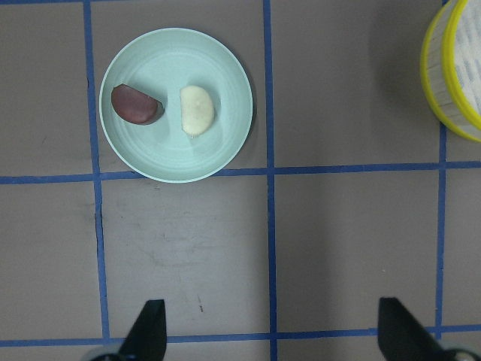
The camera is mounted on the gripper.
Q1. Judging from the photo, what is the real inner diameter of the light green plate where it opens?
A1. 19.1 centimeters.

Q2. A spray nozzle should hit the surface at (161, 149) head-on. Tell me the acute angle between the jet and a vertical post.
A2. 3°.

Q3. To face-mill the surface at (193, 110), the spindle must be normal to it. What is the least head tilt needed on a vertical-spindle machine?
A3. 4°.

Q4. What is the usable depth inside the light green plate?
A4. 2.2 centimeters.

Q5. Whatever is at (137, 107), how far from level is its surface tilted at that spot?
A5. 2°.

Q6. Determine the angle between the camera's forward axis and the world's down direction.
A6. 4°.

